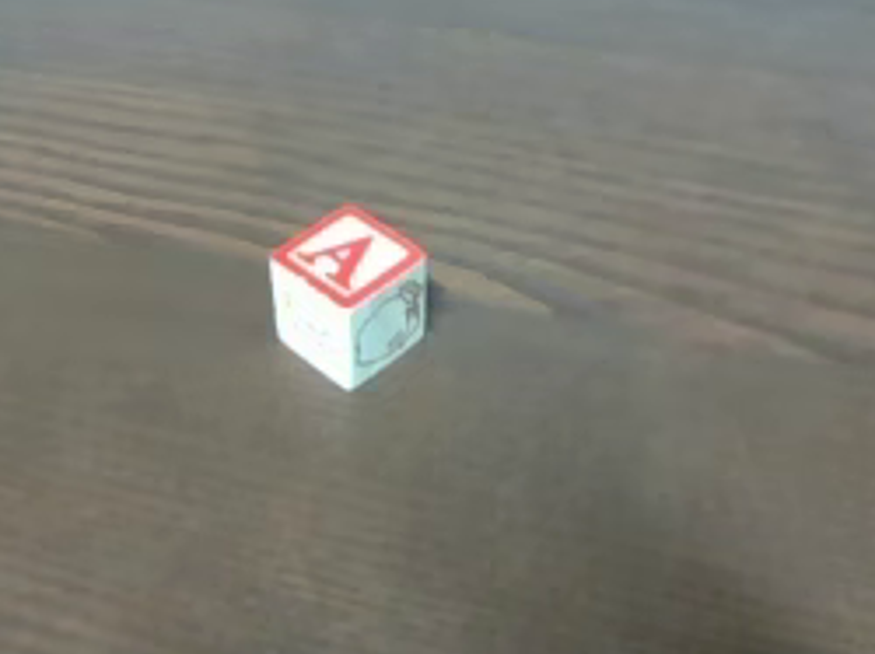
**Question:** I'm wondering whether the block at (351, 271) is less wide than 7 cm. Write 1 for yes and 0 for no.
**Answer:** 1

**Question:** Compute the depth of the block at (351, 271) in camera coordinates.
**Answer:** around 29 cm

